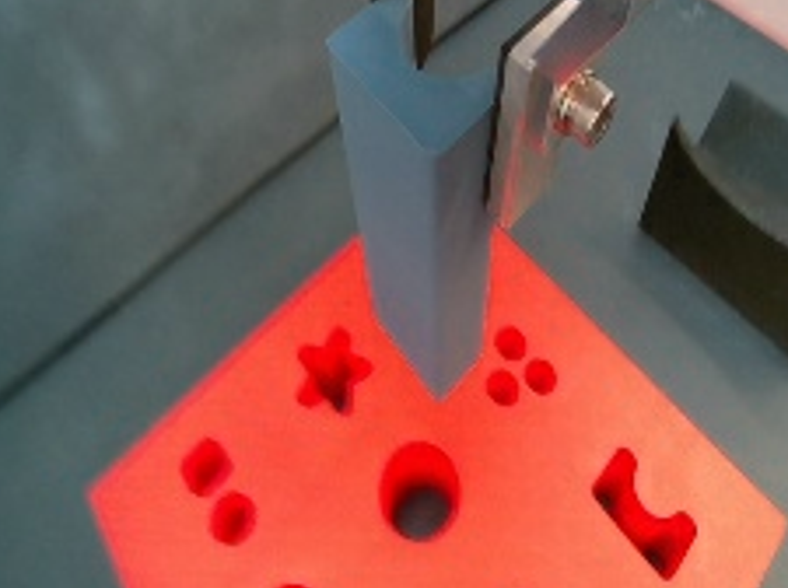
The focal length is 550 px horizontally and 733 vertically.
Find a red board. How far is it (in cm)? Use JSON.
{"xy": [590, 530], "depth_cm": 24.3}
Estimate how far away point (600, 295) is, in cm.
35.7
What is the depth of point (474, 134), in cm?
12.2
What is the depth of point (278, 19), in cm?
41.1
